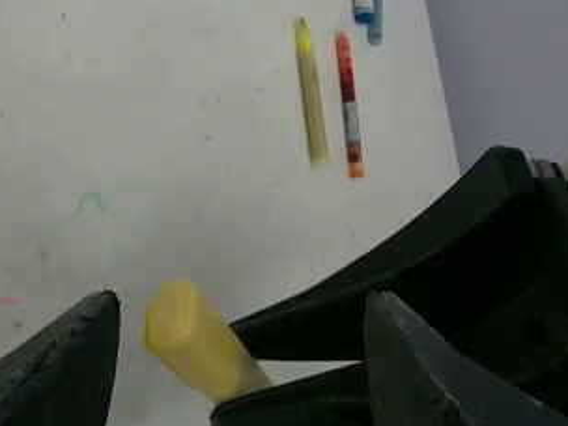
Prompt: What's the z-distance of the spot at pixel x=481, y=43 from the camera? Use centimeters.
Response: 81.4

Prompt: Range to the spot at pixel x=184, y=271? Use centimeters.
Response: 36.5

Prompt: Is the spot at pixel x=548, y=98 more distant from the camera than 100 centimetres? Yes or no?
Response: no

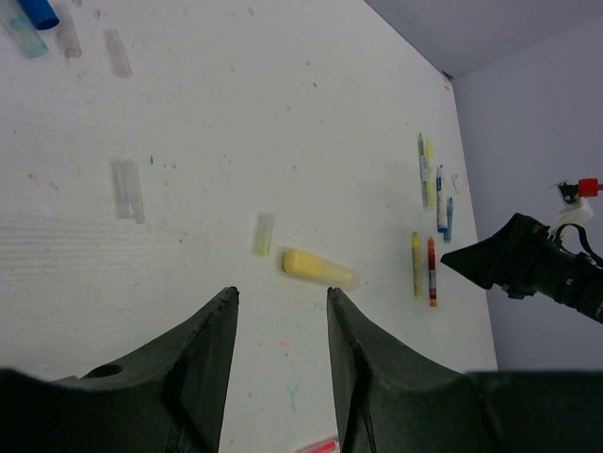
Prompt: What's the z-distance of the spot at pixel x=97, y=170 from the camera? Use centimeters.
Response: 24.3

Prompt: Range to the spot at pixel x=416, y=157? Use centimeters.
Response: 63.8

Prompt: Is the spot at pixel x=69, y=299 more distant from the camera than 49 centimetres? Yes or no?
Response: no

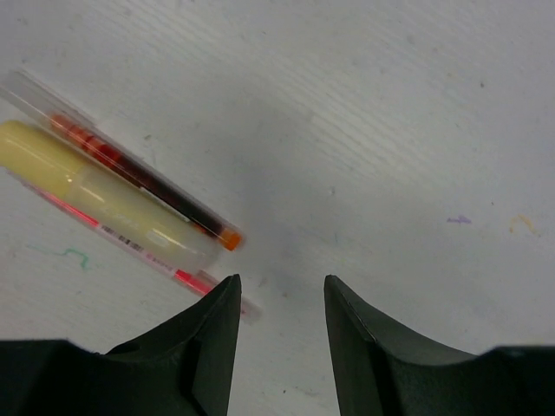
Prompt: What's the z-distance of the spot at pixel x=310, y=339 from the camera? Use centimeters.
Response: 20.7

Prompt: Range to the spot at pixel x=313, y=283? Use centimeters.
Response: 19.8

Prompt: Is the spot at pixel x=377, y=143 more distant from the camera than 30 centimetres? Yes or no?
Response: no

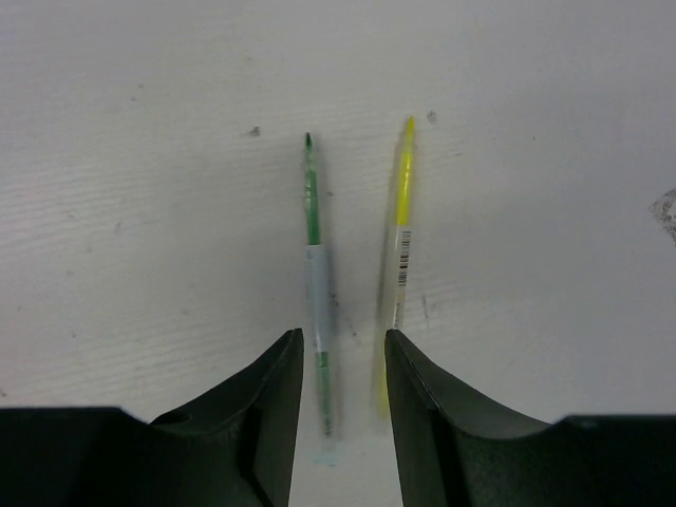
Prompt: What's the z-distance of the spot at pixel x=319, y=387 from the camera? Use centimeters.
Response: 19.6

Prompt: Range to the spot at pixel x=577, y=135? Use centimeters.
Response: 18.6

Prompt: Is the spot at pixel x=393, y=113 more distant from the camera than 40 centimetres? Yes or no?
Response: no

